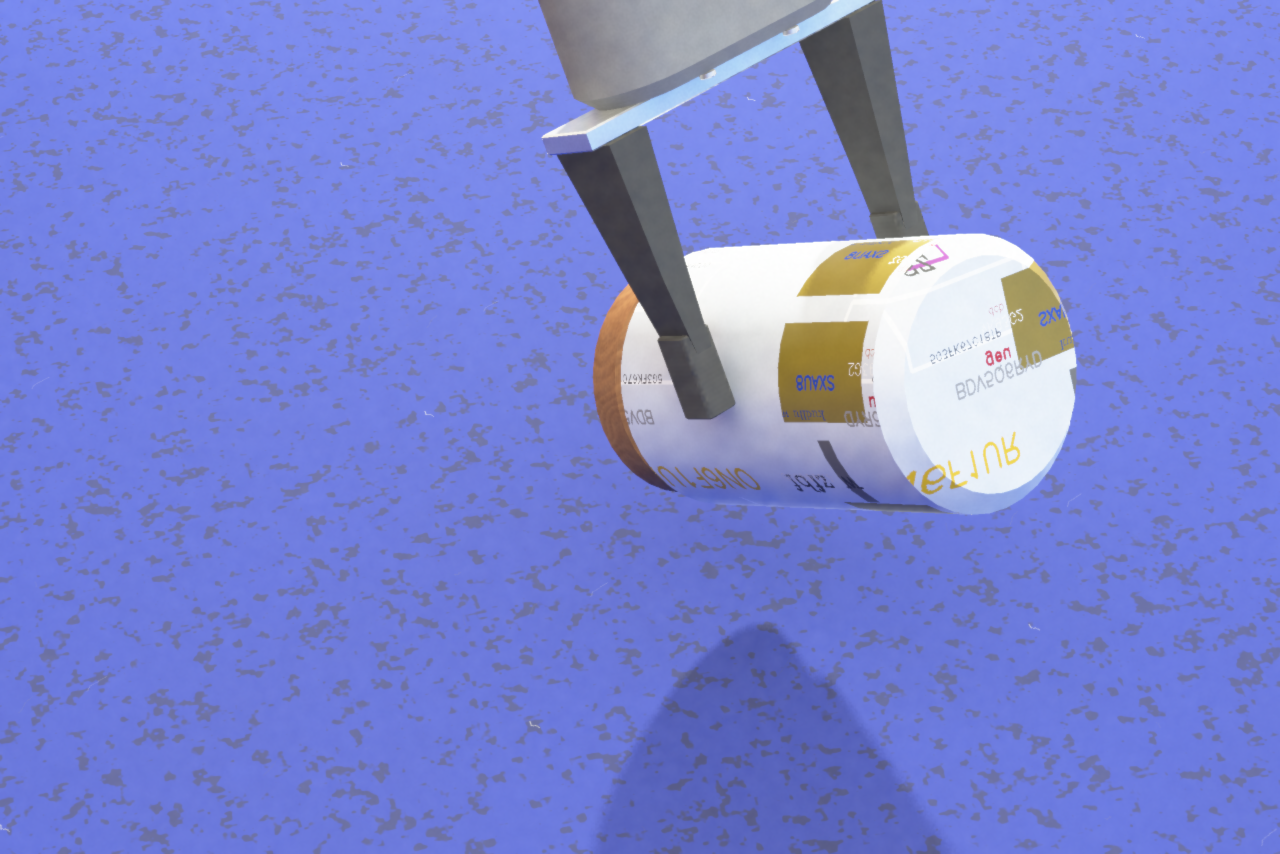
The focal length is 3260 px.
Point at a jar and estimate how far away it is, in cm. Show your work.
Pixel: (853, 378)
Edges: (835, 242), (835, 508)
Span in the image = 508 - 242 = 266 px
Real span ≈ 7.6 cm
Depth = focal length * real span / span in the image = 3260 * 7.6 / 266 = 93.1 cm
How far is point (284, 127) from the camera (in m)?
1.241
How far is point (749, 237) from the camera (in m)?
1.175
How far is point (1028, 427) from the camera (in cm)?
91.8
